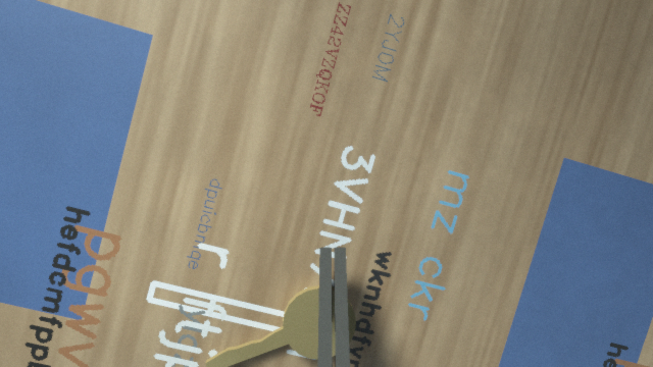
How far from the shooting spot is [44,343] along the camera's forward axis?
0.153 meters

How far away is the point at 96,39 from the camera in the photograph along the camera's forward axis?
146 millimetres

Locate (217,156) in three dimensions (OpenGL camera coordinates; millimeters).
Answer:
(-37, 9, -153)

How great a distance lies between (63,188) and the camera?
149 mm

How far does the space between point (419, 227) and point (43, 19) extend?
0.142 metres

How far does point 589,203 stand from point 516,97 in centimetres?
4.8

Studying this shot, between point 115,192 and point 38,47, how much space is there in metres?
0.052

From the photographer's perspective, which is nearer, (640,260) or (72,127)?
(72,127)

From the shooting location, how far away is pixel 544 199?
6.47 inches

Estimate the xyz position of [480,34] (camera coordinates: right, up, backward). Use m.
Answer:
(0.054, 0.052, -0.157)

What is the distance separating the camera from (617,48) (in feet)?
0.531

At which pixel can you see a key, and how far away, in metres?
(290, 332), 0.157 metres

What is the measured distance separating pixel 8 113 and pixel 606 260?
21.5 cm

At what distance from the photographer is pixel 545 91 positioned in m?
0.161

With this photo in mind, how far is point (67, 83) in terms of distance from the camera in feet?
0.480

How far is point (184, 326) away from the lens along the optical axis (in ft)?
0.514

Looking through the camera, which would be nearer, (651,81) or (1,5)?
(1,5)

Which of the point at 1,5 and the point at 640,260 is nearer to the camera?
the point at 1,5
